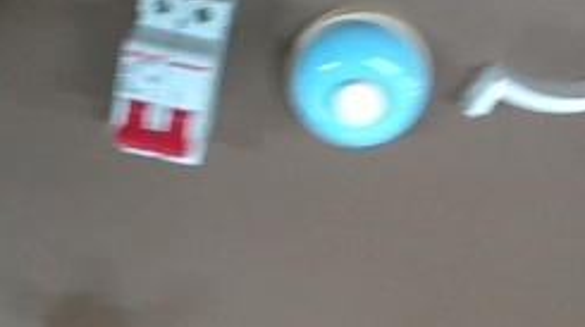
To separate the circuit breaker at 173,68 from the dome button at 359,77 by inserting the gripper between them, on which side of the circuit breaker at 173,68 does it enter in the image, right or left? Right
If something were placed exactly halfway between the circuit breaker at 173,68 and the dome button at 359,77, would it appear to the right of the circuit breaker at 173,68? Yes
